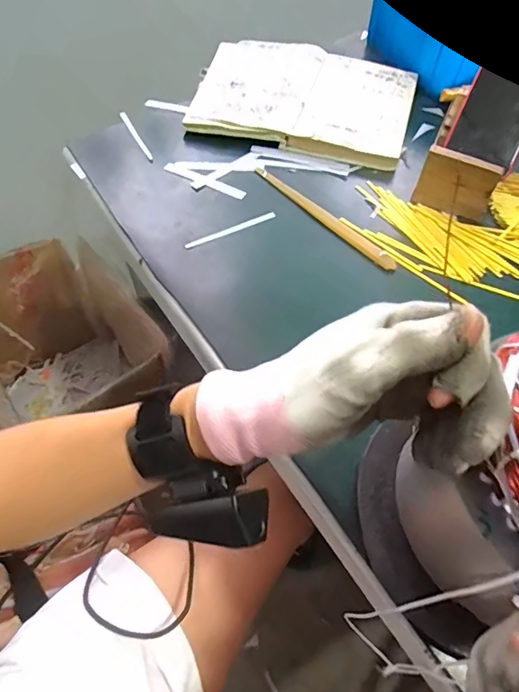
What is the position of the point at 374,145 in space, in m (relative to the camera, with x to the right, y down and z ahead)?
(0.141, -0.245, 0.554)

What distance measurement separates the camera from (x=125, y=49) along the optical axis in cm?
106.8

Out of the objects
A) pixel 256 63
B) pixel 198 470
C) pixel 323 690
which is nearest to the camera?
pixel 198 470

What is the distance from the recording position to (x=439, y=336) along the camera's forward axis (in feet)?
0.60

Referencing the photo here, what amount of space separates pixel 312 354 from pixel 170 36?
1178mm

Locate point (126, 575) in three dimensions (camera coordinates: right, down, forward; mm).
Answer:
(-138, 239, 470)

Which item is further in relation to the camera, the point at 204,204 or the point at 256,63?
the point at 256,63

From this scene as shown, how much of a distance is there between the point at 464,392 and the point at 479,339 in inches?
0.91

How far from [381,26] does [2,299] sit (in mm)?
833

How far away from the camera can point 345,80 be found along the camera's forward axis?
618 mm

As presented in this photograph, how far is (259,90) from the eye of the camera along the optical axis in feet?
2.00

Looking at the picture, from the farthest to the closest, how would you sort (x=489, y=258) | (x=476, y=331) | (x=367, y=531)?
(x=489, y=258)
(x=367, y=531)
(x=476, y=331)

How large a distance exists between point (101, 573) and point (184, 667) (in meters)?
0.13

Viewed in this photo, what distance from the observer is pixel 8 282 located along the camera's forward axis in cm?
91.1

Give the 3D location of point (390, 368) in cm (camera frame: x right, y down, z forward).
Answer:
(5.3, 0.9, 18.4)

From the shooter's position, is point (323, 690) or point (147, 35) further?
point (147, 35)

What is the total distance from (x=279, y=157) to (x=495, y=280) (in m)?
0.29

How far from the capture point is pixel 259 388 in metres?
0.22

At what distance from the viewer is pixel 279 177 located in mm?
551

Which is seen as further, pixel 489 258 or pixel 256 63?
pixel 256 63

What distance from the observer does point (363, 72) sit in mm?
633

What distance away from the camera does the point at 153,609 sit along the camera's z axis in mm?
451

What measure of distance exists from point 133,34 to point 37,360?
79.1cm
